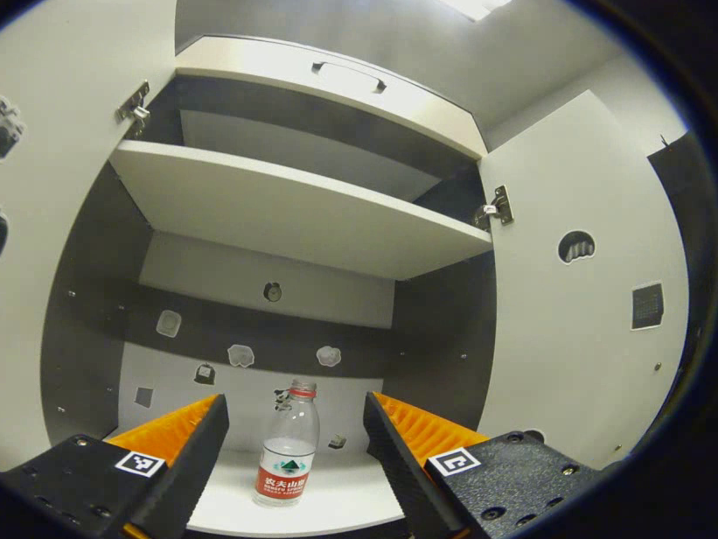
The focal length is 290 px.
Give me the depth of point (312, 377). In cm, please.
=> 46.5 centimetres, roughly.
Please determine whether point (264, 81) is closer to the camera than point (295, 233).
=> yes
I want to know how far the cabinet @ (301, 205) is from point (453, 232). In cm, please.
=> They're about 18.7 centimetres apart.
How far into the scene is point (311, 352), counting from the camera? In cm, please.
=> Approximately 47.2 centimetres.
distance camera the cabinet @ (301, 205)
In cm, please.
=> 28.8 centimetres or so.
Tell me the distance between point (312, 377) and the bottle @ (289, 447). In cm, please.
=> Around 21.8 centimetres.
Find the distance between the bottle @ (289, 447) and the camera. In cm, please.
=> About 24.7 centimetres from the camera.
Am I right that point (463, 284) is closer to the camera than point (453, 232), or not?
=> no
